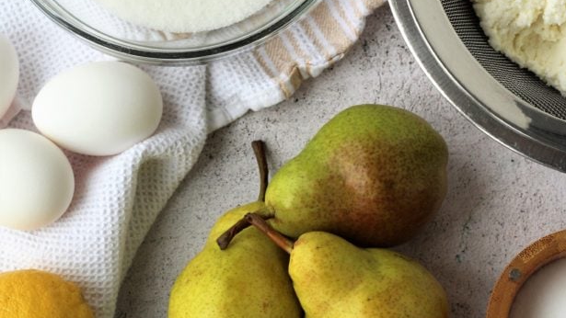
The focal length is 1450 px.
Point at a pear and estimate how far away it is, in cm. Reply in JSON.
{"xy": [236, 309], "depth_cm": 60.0}
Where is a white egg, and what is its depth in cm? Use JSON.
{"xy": [98, 107], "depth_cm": 62.6}
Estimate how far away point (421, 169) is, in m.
0.62
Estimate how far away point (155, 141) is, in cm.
64.7
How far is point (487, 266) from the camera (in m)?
0.67
